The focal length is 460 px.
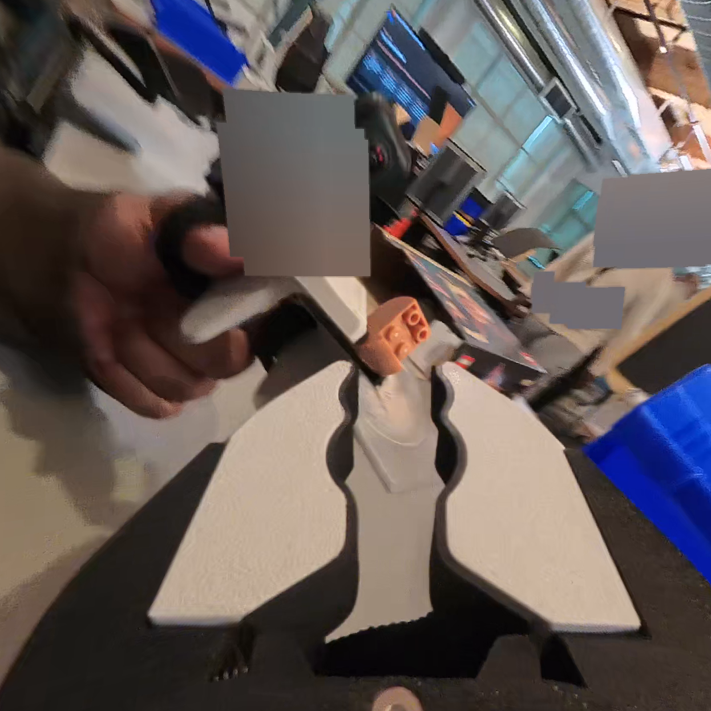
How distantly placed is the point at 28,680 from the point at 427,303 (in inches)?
29.93

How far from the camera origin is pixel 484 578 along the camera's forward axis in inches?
2.52

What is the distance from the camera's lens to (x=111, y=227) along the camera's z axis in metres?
0.215

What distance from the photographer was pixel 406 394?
19.06 inches

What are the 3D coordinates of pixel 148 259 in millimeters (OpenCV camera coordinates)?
(-86, -38, 212)

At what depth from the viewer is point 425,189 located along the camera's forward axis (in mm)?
2251

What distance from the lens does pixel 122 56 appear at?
560 millimetres

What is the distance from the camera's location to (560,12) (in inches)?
192.20

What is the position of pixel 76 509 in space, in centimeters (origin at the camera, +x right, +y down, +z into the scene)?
(-12.1, 7.0, 21.1)

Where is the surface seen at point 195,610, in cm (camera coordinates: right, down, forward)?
(-2.2, 3.6, 6.3)

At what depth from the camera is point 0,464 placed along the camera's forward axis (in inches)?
8.22

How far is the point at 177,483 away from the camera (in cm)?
8.6

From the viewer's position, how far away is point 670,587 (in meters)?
0.061
